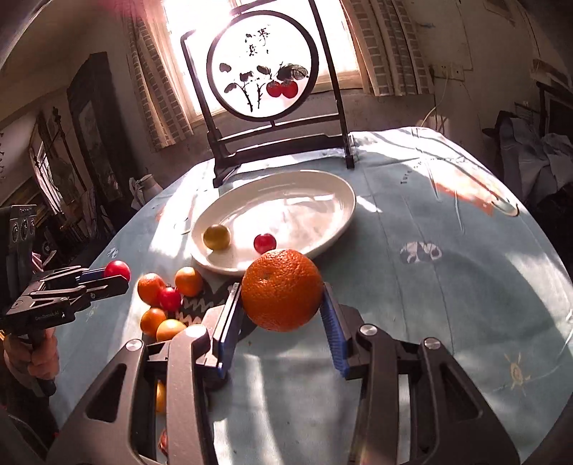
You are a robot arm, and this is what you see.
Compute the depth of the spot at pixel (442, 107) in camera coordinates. Roughly 76.2 centimeters
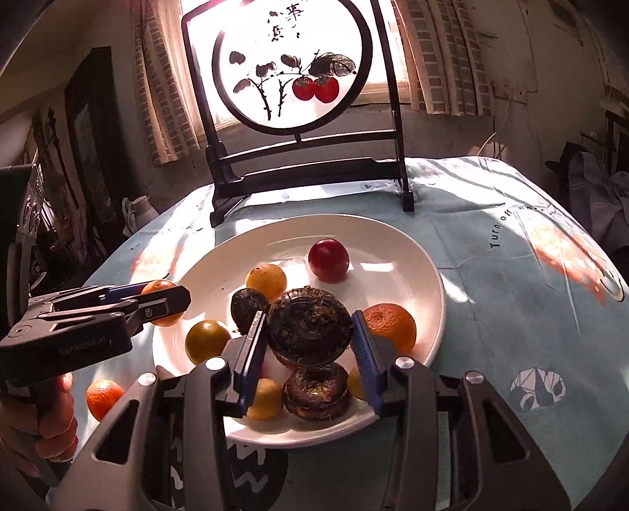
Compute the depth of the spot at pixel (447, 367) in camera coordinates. Roughly 14.0 centimeters
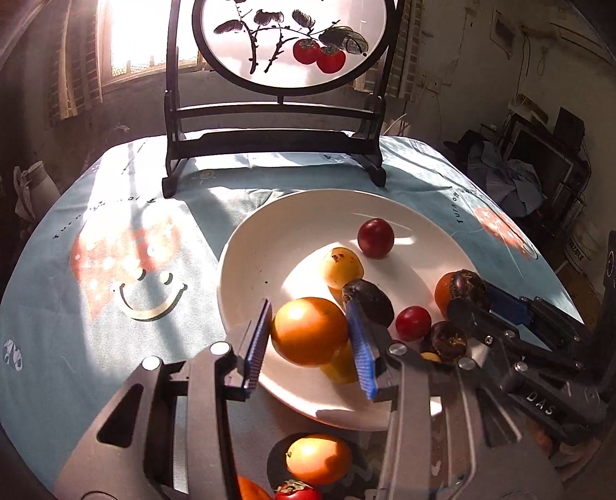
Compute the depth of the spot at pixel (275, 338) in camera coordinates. Roughly 10.6 centimeters
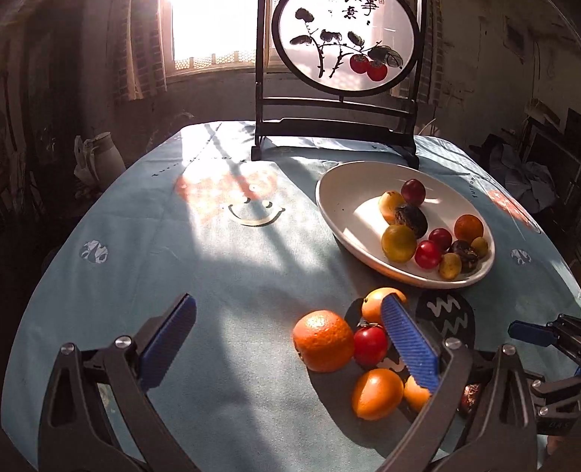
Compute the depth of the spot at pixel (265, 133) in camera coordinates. Roughly 45.7 centimeters
